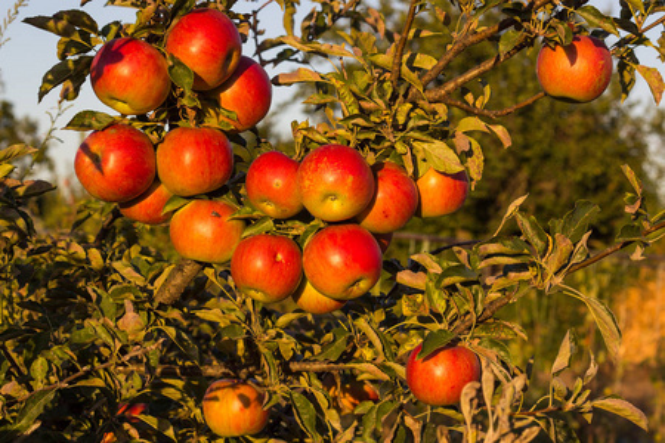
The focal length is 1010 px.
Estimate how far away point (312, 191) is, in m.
0.972
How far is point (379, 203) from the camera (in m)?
1.008
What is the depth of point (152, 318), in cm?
111.3
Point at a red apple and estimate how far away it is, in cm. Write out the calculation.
Position in the image: (206, 46)
Edge pixels: (189, 12), (222, 81)
Size in pixels = sqrt((222 - 189)^2 + (81 - 12)^2) = 76 px
Real size: about 7.5 cm
Distance = focal length * real size / size in pixels = 1010 * 7.5 / 76 = 99.7 cm
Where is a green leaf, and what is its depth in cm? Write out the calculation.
Position in the image: (600, 321)
Edge pixels: (569, 287), (618, 353)
Size in pixels = sqrt((618 - 569)^2 + (353 - 287)^2) = 82 px
Real size: about 8.0 cm
Distance = focal length * real size / size in pixels = 1010 * 8.0 / 82 = 98.5 cm
